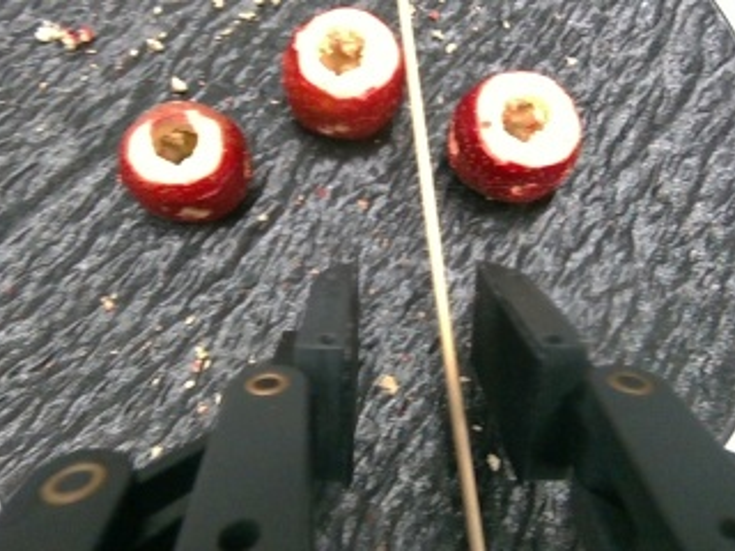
Is the distance from the camera to the surface at column 644, row 56 greater than the distance to the round black slate plate at column 17, row 299? Yes.
what is distance of the surface at column 134, row 432 to the camera Close to 4.2 inches.
Give me the range from the camera to the surface at column 368, row 189. Maybe 5.2 inches.
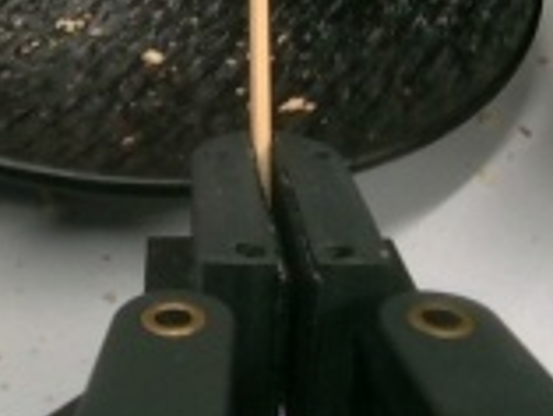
Is the distance from the camera to the surface at column 188, row 61 greater than the distance to the surface at column 65, row 252? Yes.
what is distance of the surface at column 79, row 326 to the camera Close to 5.4 inches.
Give me the range from the camera to the surface at column 33, row 121. Maybe 5.5 inches.
